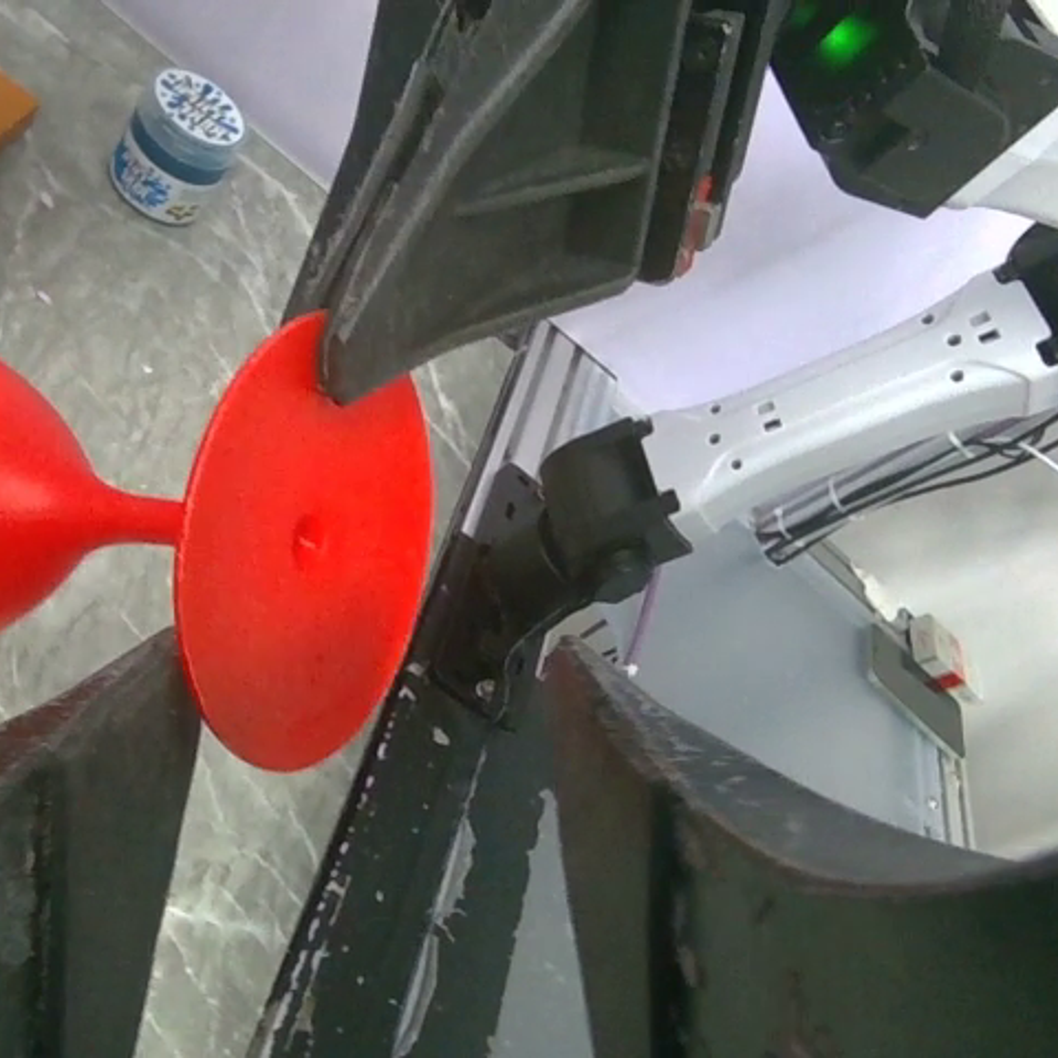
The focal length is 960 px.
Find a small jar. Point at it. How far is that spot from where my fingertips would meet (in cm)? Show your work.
Where the fingertips would meet: pixel (370, 647), depth ≈ 14.9 cm
Small jar: pixel (175, 155), depth ≈ 56.7 cm
Ahead = object depth - fingertip depth = 56.7 - 14.9 = 41.8 cm
Right of the fingertips ≈ -13.4 cm
Down from the fingertips ≈ -24.4 cm
Total distance = √(ahead² + right² + down²) = √(41.8² + (-13.4)² + (-24.4)²) = 50.2 cm
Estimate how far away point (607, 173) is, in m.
0.173
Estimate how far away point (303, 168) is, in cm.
72.9
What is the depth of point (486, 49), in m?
0.149
